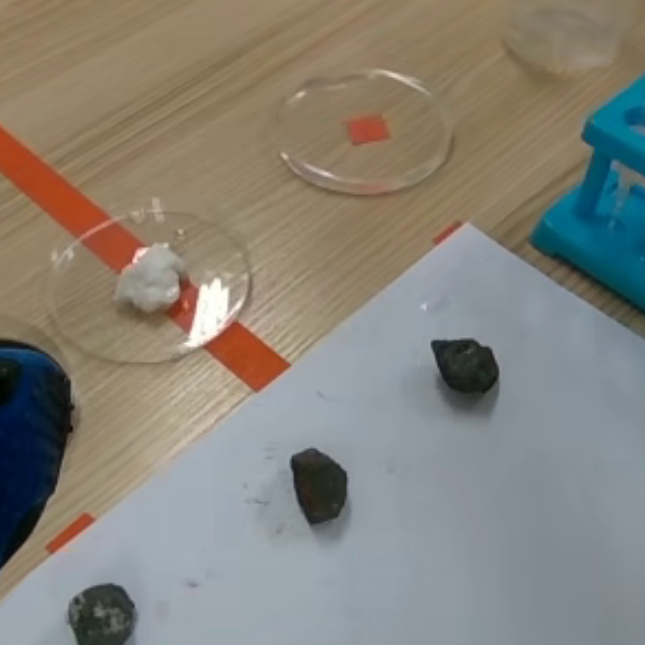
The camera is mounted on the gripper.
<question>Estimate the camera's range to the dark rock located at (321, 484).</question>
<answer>~313 mm</answer>
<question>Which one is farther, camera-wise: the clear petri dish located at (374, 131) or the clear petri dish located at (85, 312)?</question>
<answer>The clear petri dish located at (374, 131)</answer>
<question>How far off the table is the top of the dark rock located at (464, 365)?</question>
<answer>~19 mm</answer>
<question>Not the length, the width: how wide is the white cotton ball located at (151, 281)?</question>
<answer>~30 mm</answer>
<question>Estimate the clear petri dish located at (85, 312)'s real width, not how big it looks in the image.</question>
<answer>~93 mm</answer>
